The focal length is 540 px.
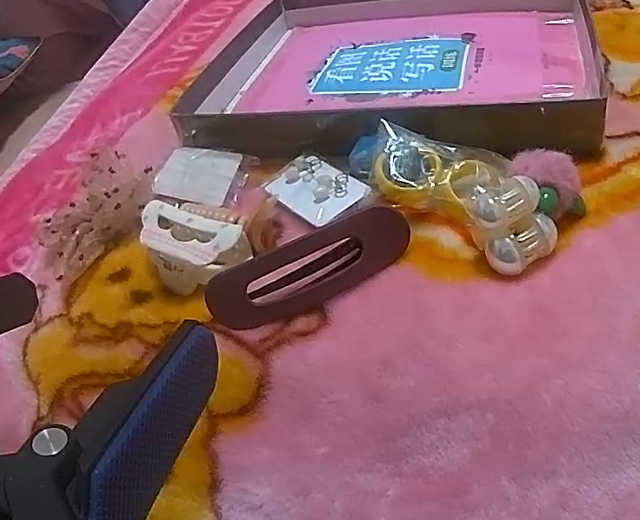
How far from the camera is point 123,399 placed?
0.09 m

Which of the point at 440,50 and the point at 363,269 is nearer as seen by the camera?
the point at 363,269

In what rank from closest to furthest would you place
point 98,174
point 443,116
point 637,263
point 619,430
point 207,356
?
point 207,356, point 619,430, point 637,263, point 443,116, point 98,174

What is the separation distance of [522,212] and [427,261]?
55mm

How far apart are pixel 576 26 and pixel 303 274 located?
12.86 inches

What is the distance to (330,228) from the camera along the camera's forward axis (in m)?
0.26

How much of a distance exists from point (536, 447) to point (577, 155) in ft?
0.61

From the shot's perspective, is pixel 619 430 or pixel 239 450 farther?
pixel 239 450

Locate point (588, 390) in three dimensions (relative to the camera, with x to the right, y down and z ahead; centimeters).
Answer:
(10.9, 5.8, 19.9)

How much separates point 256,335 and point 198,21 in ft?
1.65

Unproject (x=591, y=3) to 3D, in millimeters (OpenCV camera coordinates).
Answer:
(255, -245, 420)

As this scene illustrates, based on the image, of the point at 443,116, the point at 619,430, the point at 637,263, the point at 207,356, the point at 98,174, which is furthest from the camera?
the point at 98,174

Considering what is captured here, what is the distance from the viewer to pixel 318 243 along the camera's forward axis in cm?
25.8

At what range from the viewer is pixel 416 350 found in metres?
0.23

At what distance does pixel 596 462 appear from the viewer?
185 mm

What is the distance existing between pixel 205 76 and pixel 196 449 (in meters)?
0.29

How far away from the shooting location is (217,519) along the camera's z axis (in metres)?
0.24

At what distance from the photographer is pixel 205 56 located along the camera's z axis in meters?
0.55

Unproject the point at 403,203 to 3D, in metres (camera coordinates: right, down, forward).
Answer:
(0.045, -0.030, 0.284)

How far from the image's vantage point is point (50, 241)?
350mm

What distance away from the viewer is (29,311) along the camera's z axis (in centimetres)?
18.0

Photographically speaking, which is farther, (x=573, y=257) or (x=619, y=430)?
(x=573, y=257)

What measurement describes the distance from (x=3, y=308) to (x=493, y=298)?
0.21 meters
